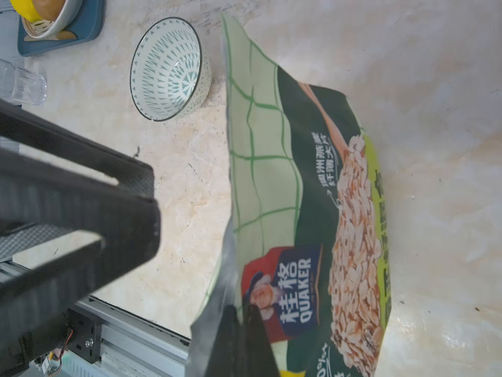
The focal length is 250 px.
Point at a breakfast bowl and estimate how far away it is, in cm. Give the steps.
Pixel: (169, 69)
Edges: (130, 88), (202, 53)
Size in pixels = √((202 - 130)² + (88 - 53)²) = 80 px
Actual size ≈ 10.4 cm
Distance = focal length · actual size / size in pixels = 250 · 10.4 / 80 = 32.5 cm
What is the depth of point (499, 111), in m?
0.20
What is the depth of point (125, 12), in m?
0.43
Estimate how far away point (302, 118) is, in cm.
12.1
